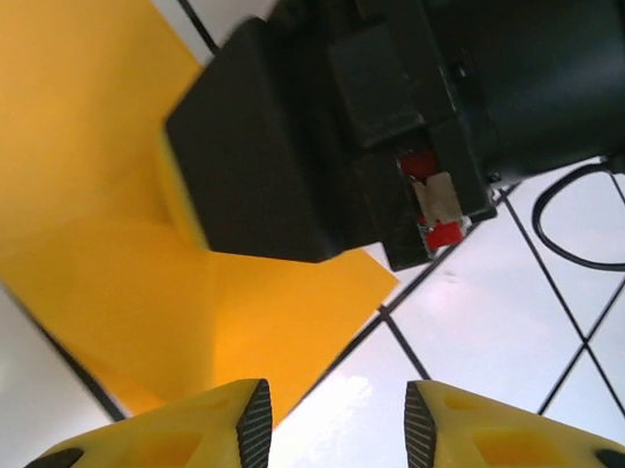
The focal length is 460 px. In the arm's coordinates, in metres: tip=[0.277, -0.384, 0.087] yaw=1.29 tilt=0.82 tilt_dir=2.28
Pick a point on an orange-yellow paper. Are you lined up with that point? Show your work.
Orange-yellow paper: pixel (76, 66)
Going straight down, the gripper lands at: (225, 369)
Offset right in the picture ~ -0.056 m
Offset up in the picture ~ 0.098 m
Picture right, in the arm's axes = (cos(yaw), sin(yaw)) = (cos(1.29), sin(1.29)) = (0.277, 0.961)
Picture up, in the arm's axes = (-sin(yaw), cos(yaw)) = (-0.961, 0.277)
Move = offset right * picture right + offset up * picture up = -0.056 * (0.277, 0.961) + 0.098 * (-0.961, 0.277) = (-0.110, -0.027) m
New position = tip + move = (0.277, -0.384) + (-0.110, -0.027) = (0.167, -0.411) m
Length of the move = sqrt((-0.110)**2 + (-0.027)**2) = 0.113 m
Lined up (within 0.02 m)? 0.113 >= 0.02, so no
